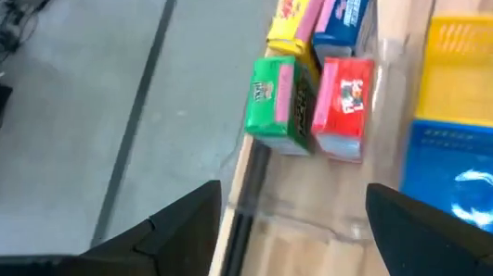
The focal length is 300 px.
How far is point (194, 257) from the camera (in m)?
0.08
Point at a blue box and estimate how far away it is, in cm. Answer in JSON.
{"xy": [343, 14], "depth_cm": 26.1}
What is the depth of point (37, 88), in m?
1.99
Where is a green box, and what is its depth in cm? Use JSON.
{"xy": [278, 102], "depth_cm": 26.7}
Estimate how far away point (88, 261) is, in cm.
4.0
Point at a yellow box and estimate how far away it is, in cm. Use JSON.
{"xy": [297, 14], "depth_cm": 27.7}
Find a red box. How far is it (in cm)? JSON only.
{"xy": [343, 106], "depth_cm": 24.7}
